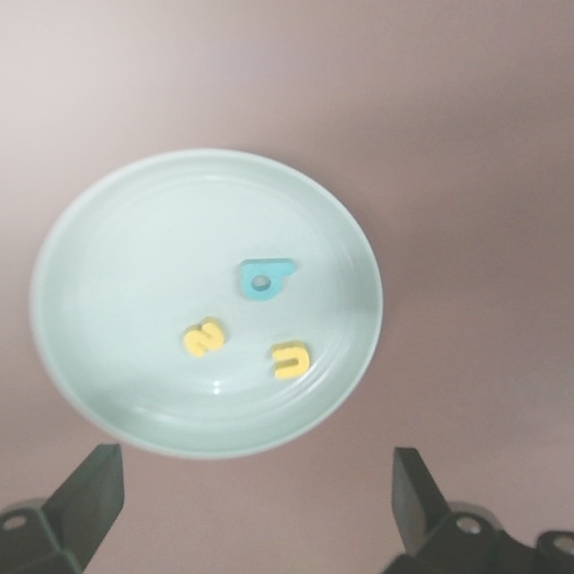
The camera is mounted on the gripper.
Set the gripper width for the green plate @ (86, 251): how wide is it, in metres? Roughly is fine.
About 0.20 meters.

